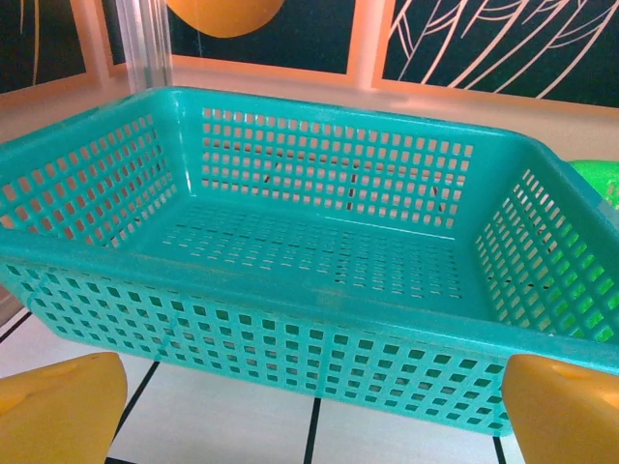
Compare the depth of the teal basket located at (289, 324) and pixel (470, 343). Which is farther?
The teal basket located at (289, 324) is deeper.
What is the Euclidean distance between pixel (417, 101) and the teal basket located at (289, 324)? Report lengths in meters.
Best guess: 0.373 meters.
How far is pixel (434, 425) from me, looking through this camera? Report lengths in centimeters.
About 21.0 centimeters.
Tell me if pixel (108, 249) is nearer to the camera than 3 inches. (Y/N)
N
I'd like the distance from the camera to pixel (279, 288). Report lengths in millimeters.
Maybe 140 millimeters.
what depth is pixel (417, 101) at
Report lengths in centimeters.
It's 45.0 centimeters away.
